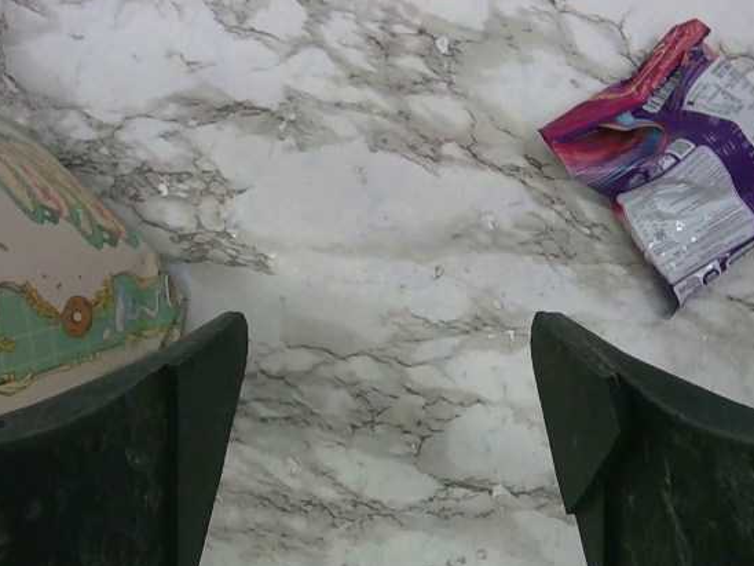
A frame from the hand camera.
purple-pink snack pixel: column 694, row 157
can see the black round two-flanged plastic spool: no
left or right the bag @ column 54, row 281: left
